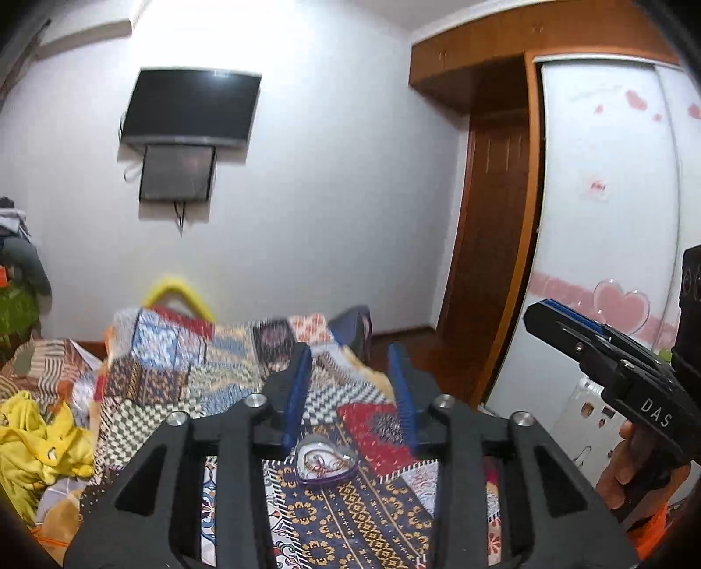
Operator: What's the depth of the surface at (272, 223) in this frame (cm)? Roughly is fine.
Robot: It's about 148 cm away.
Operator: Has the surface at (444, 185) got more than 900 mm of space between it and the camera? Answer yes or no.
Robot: yes
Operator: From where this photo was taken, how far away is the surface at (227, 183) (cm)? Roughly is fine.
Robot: Close to 129 cm.
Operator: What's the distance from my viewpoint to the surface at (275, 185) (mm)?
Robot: 1425 mm or so.
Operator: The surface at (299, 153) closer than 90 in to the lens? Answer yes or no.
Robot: yes
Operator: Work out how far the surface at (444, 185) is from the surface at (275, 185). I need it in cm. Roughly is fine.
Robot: I'd say 141 cm.
